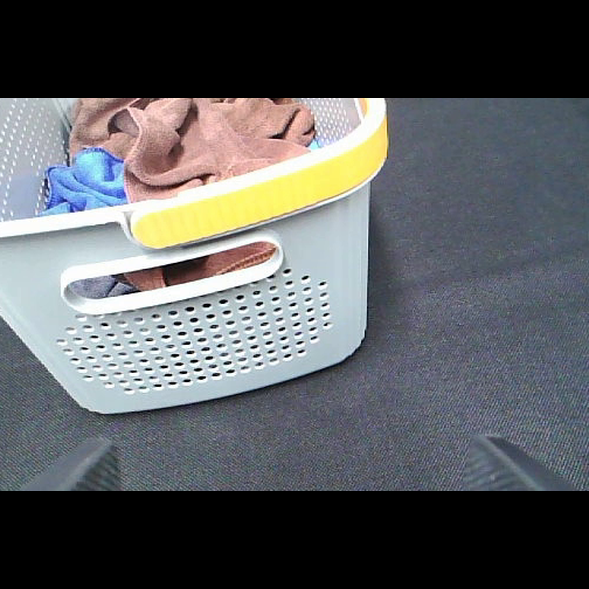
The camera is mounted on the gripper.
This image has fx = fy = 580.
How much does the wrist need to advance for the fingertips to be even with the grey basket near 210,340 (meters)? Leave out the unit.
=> 0.245
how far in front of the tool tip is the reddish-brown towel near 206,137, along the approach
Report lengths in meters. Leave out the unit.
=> 0.427
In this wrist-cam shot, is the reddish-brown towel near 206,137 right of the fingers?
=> No
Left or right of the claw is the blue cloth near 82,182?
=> left
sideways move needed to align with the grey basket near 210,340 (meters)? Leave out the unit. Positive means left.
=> 0.048
